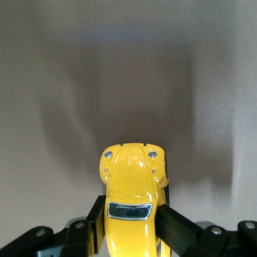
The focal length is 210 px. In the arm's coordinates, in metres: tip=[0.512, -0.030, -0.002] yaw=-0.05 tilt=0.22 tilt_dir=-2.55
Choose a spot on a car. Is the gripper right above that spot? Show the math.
Car: at (132, 177)
Going straight down, the gripper lands at: (134, 204)
Offset right in the image: about 0.004 m
Offset up in the image: about 0.035 m
Image right, in the arm's axes = (cos(yaw), sin(yaw)) = (cos(-0.05), sin(-0.05)) = (0.999, -0.050)
Image up, in the arm's axes = (-sin(yaw), cos(yaw)) = (0.050, 0.999)
Move = offset right * image right + offset up * image up = 0.004 * (0.999, -0.050) + 0.035 * (0.050, 0.999) = (0.006, 0.035) m
New position = tip + move = (0.512, -0.030) + (0.006, 0.035) = (0.518, 0.005) m
Length of the move = sqrt(0.006^2 + 0.035^2) = 0.036 m
Lined up (within 0.02 m)? 0.036 >= 0.02, so no
